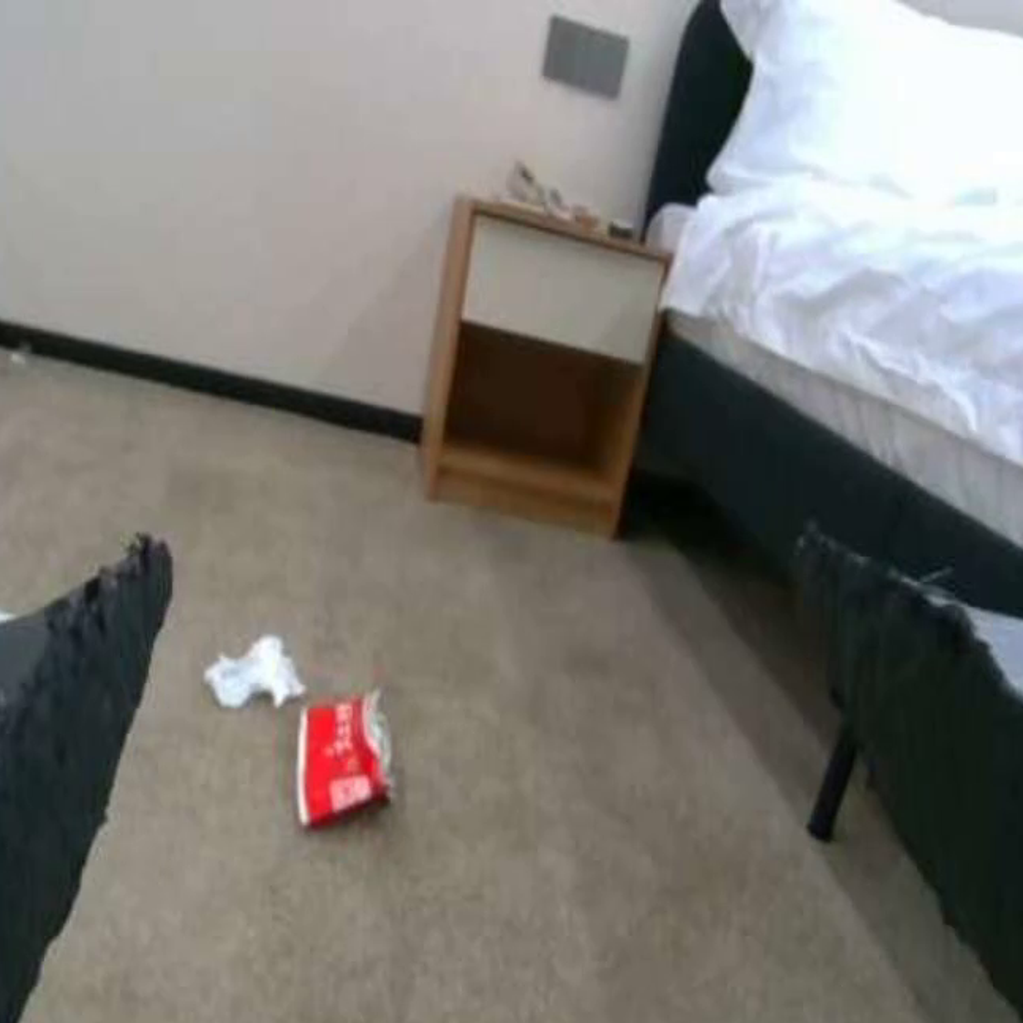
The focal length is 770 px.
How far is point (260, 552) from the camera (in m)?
1.204
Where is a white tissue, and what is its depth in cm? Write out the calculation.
Pixel: (263, 669)
Edge pixels: (216, 697), (291, 661)
Apparent span = √((291 - 216)² + (697 - 661)²) = 83 px
True span ≈ 9.4 cm
Depth = focal length · true span / apparent span = 770 · 9.4 / 83 = 87.2 cm
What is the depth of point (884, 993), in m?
0.735
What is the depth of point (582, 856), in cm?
80.3
